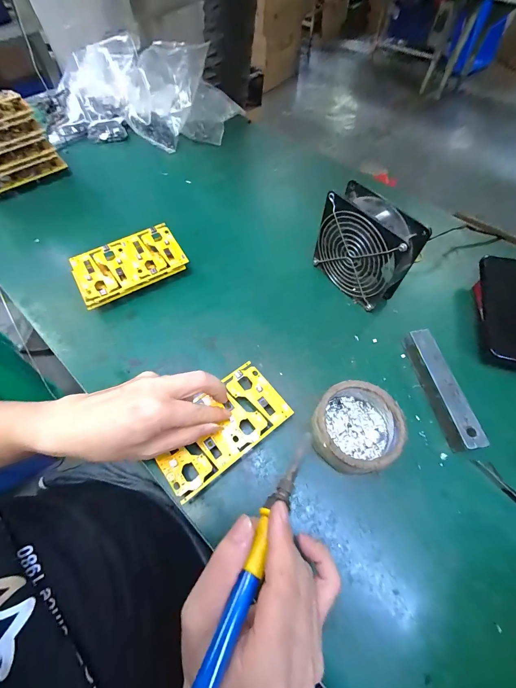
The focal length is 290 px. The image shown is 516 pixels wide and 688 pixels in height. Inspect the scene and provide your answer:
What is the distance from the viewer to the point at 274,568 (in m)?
0.176

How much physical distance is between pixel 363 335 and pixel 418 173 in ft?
6.955

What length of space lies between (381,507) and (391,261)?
0.260 meters

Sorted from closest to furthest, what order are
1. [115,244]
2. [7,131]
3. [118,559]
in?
[118,559], [115,244], [7,131]

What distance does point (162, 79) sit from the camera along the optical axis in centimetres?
64.8

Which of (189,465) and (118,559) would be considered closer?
(189,465)

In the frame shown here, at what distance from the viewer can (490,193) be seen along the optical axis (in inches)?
70.05

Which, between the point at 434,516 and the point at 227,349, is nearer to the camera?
the point at 434,516

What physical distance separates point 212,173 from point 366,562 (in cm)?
62.3

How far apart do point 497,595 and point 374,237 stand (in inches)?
13.89

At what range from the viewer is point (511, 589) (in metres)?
0.252

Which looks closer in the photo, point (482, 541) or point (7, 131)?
point (482, 541)

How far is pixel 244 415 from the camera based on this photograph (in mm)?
313

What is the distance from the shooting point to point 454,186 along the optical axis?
186.7 cm

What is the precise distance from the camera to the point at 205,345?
37.5 cm

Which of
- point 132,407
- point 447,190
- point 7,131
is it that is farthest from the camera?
point 447,190

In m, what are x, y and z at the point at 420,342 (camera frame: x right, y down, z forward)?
(0.195, -0.002, 0.349)

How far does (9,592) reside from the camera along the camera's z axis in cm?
21.5

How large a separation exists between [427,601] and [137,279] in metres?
0.458

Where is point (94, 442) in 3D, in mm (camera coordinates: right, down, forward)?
(-136, 81, 240)

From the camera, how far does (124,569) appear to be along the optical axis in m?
0.325

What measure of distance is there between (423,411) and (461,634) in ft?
0.617

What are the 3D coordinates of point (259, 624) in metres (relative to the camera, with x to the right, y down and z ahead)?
(0.001, 0.159, 0.164)
